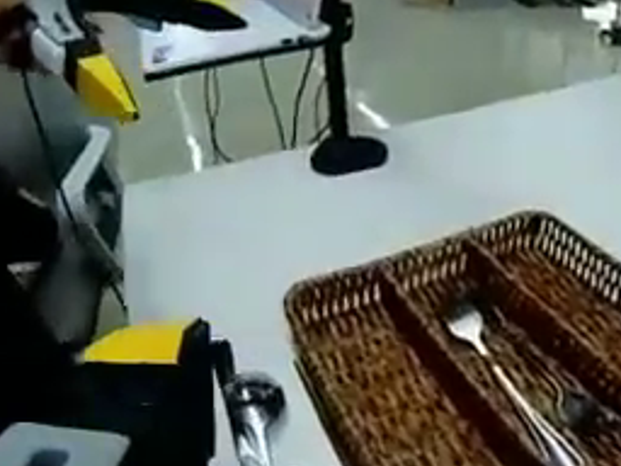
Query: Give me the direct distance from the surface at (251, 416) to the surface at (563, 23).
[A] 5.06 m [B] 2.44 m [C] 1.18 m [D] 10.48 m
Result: [A] 5.06 m
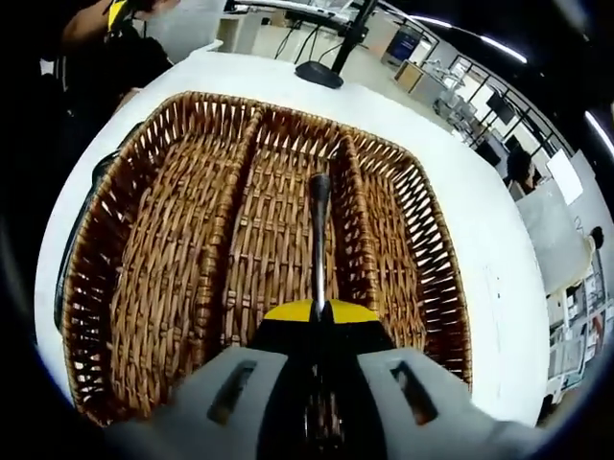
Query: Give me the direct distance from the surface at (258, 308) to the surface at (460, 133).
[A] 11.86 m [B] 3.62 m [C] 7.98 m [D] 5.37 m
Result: [D] 5.37 m
